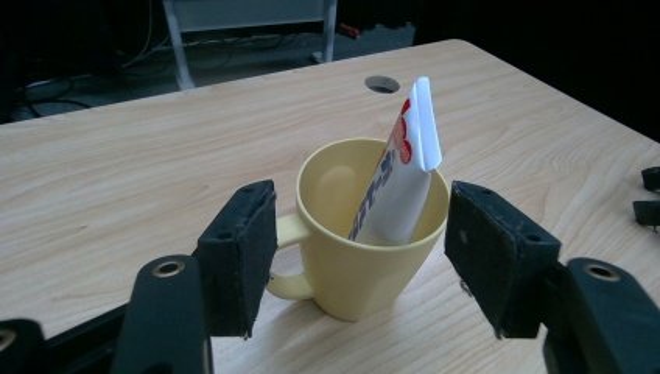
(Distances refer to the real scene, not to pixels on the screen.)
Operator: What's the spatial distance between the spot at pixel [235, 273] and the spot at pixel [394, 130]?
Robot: The segment joining the spot at pixel [235, 273] and the spot at pixel [394, 130] has a length of 0.109 m.
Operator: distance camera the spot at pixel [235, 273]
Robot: The estimated depth of the spot at pixel [235, 273] from the camera is 0.071 m.
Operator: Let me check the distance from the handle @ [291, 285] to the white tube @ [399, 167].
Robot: A string stretched from the handle @ [291, 285] to the white tube @ [399, 167] would measure 0.123 m.
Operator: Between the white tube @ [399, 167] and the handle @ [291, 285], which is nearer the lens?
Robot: Of the handle @ [291, 285] and the white tube @ [399, 167], the shallower in depth is the white tube.
